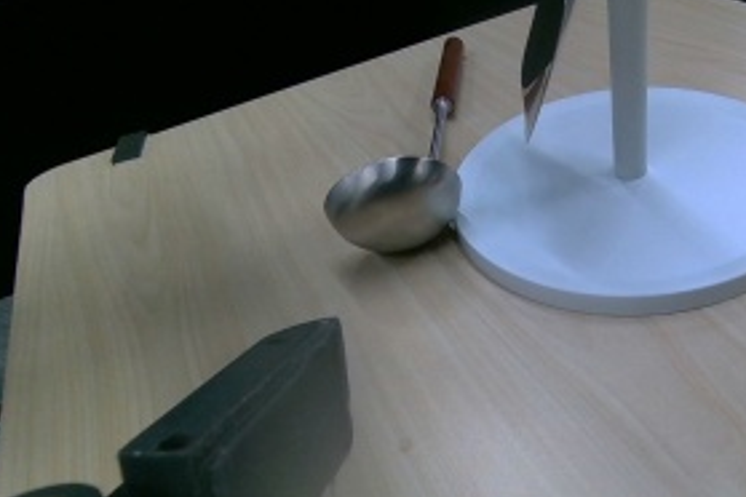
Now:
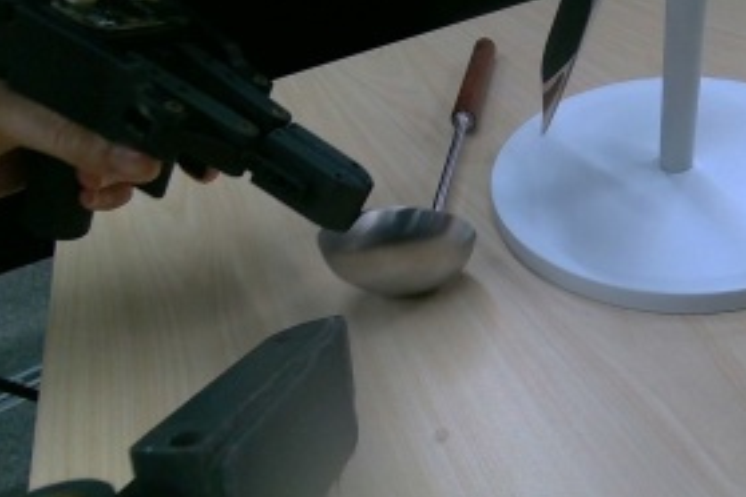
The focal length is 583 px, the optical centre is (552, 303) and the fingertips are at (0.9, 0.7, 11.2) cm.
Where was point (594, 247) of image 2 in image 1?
[554, 255]
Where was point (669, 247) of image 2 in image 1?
[624, 250]
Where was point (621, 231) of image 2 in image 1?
[580, 238]
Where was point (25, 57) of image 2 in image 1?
out of view
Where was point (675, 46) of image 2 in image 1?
[620, 57]
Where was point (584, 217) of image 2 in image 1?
[545, 227]
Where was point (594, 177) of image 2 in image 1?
[557, 186]
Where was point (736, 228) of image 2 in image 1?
[689, 230]
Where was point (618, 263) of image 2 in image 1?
[577, 269]
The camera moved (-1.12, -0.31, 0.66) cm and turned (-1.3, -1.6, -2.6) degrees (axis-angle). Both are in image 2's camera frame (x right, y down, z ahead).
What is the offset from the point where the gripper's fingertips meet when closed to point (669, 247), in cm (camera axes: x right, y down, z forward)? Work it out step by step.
In image 1: (624, 250)
Lens distortion: small
Corrected for the turn = (624, 250) rotated by (1.3, 1.6, 2.6) degrees = (643, 240)
Disparity in x = 643 − 669 = -26 px
Pixels from centre = 643 − 552 = 91 px
Depth = (focal length × move right − pixels from centre × move ahead) ÷ disparity = (583 × (-1.12) − 91 × 0.66) ÷ (-26) = (-652.96 − 60.06) ÷ (-26) = -713.02 ÷ (-26) = 27.4 cm
Right of the camera = (x − centre x) × depth ÷ focal length = (669 − 552) × 27.4 ÷ 583 = 5.5 cm
Down from the camera = (y − centre y) × depth ÷ focal length = (247 − 303) × 27.4 ÷ 583 = -2.6 cm
From the fingertips = (right, down, depth) − fingertips = (5.5, -2.6, 27.4) − (0.9, 0.7, 11.2) = (4.6, -3.3, 16.2) cm
Between the fingers? no
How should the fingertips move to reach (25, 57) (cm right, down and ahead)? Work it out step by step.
In image 1: out of view, so can't triangulate
Depth by eye ≈ 18.6 cm
Right of the camera = (x − centre x) × depth ÷ focal length = (25 − 552) × 18.6 ÷ 583 = -16.8 cm
Down from the camera = (y − centre y) × depth ÷ focal length = (57 − 303) × 18.6 ÷ 583 = -7.8 cm
From the fingertips = (right, down, depth) − fingertips = (-16.8, -7.8, 18.6) − (0.9, 0.7, 11.2) = (-17.7, -8.5, 7.4) cm
Between the fingers? no
